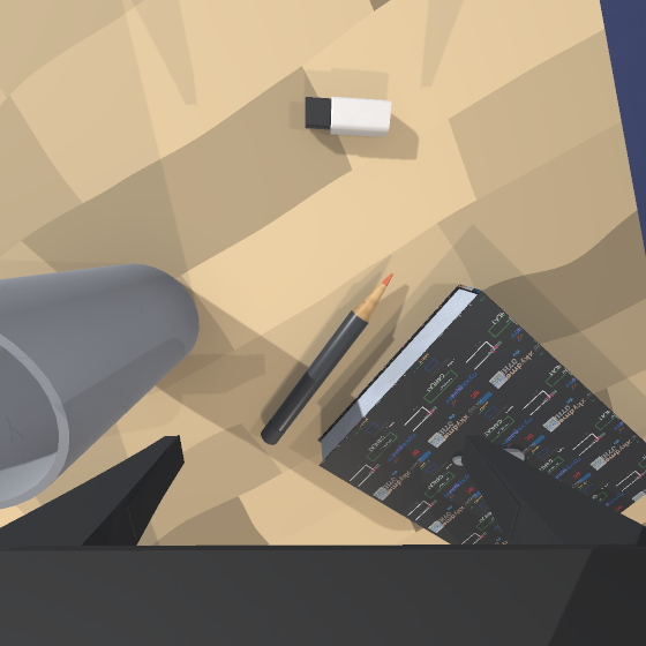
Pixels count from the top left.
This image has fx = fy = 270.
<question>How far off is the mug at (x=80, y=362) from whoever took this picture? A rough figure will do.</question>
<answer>9 cm</answer>
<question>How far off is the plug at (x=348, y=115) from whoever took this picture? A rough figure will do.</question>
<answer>15 cm</answer>
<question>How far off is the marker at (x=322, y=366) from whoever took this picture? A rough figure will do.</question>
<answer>18 cm</answer>
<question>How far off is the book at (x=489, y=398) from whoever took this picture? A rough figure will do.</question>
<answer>18 cm</answer>
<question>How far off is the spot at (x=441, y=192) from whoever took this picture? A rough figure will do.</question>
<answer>17 cm</answer>
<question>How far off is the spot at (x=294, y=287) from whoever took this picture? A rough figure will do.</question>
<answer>18 cm</answer>
